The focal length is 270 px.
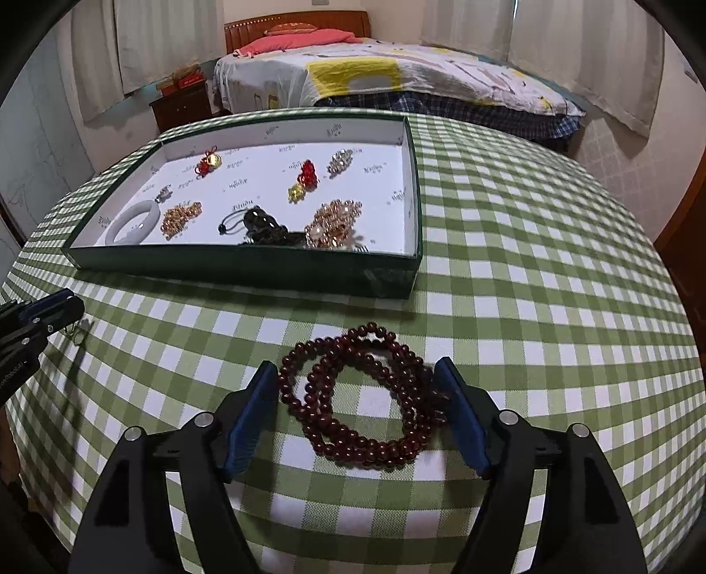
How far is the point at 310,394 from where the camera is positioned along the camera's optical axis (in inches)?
4.47

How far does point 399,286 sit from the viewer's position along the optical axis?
136mm

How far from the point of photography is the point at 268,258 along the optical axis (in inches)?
5.03

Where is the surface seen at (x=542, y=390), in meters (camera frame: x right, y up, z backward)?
(0.100, -0.051, -0.113)

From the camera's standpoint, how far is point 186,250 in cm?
12.7

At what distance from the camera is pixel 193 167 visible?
256mm

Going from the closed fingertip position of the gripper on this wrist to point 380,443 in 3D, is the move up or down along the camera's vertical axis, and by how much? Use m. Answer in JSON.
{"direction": "down", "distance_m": 0.026}

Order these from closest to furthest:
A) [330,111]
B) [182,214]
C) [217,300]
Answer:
[217,300], [182,214], [330,111]

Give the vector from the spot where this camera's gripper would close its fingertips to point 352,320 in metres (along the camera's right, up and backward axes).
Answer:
(-0.003, 0.024, -0.011)

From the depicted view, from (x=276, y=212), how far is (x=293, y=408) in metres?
0.142

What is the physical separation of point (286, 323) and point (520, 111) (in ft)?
3.486

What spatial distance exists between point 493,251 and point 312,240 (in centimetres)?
12.3

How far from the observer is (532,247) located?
0.174m

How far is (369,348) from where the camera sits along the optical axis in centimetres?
13.0

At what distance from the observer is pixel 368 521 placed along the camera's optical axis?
8.4cm

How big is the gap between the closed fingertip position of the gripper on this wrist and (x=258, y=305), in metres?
0.066

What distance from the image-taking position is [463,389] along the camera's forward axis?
0.294ft

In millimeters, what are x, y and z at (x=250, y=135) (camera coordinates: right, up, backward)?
(-125, 189, -262)

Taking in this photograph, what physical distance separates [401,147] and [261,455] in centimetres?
28.6

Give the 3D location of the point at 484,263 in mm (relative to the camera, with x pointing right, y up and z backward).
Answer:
(84, 21, -164)

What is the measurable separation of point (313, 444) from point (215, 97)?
253.5 centimetres

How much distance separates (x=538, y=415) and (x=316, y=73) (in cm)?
59.7

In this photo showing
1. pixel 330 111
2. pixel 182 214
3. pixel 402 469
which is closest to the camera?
pixel 402 469

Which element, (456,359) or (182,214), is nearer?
(456,359)

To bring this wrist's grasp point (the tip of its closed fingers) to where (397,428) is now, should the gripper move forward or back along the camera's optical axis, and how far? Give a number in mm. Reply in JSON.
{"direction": "back", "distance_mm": 20}

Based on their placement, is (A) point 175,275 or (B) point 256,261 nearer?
(B) point 256,261

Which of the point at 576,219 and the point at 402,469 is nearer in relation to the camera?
the point at 402,469
